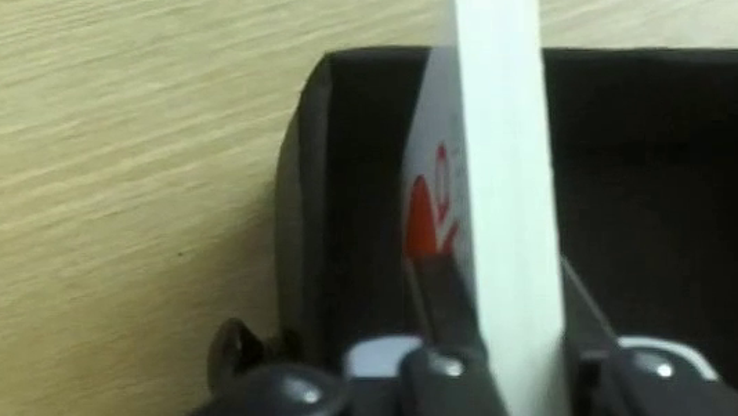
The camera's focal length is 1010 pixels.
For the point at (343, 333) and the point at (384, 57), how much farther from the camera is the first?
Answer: 40 mm.
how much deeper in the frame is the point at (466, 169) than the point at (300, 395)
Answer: 32 mm.
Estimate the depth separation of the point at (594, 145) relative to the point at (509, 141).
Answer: 142 mm.
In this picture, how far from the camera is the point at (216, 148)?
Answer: 285 mm.
